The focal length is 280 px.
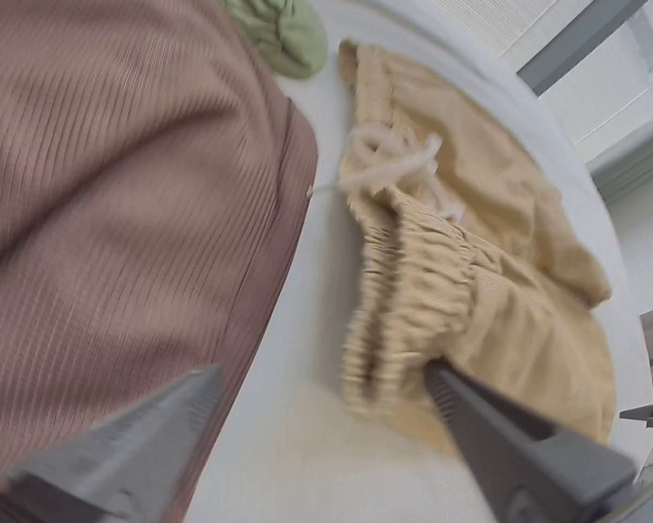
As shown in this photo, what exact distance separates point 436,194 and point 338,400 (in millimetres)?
133

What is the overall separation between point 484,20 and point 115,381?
1.486 metres

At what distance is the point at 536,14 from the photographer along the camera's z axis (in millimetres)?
741

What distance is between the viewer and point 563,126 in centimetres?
112.2

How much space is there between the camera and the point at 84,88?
0.060m

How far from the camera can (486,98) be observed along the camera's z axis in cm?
41.8

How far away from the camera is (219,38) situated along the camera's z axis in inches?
4.76

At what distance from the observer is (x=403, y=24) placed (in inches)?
14.13

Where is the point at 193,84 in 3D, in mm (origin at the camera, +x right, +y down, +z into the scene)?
(-55, -71, 93)

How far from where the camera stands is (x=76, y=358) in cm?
6.7

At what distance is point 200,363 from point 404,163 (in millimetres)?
140

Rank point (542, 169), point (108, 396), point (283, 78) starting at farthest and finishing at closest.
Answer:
point (542, 169) → point (283, 78) → point (108, 396)

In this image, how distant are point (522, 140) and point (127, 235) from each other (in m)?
0.604

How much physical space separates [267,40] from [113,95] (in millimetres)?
151

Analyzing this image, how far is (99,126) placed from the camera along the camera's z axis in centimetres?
6.6

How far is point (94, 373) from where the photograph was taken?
0.069m

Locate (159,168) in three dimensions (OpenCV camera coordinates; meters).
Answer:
(-0.062, -0.033, 0.089)

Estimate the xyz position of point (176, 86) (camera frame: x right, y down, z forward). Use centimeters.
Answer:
(-5.9, -6.7, 8.7)

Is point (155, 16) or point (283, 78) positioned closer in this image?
point (155, 16)

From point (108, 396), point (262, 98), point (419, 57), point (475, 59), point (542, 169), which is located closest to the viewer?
point (108, 396)

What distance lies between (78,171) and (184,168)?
0.129ft

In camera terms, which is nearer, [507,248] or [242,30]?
[242,30]

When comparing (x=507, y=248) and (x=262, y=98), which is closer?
(x=262, y=98)
